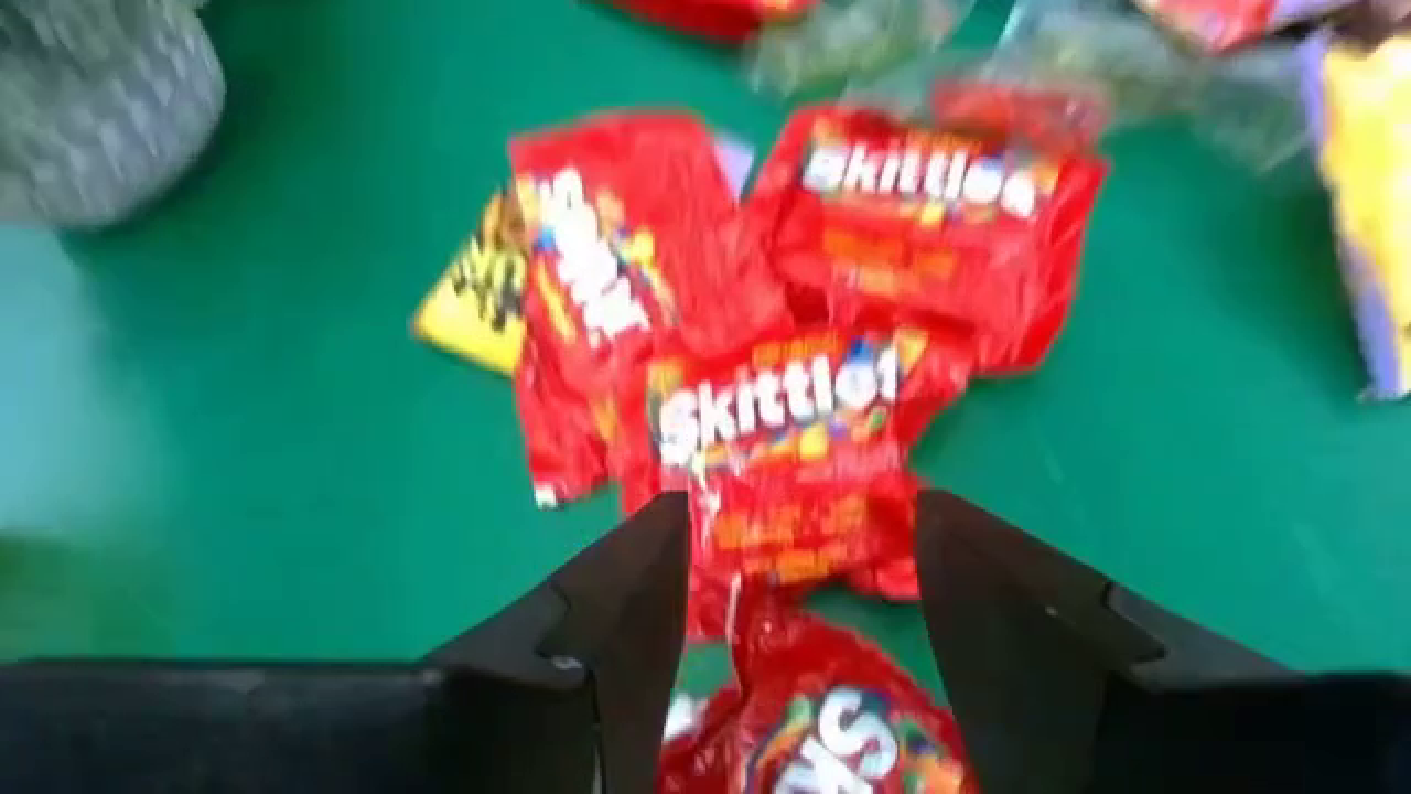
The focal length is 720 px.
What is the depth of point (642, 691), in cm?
7.6
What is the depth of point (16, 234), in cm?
23.8
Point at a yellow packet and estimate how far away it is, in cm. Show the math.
Location: (468, 320)
Opposite edges: (458, 354), (522, 226)
Span in the image = √((522 − 458)² + (354 − 226)²) = 143 px
Actual span ≈ 3.7 cm
Distance from the camera = focal length × actual span ÷ span in the image = 720 × 3.7 ÷ 143 = 18.6 cm
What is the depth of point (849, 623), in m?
0.147
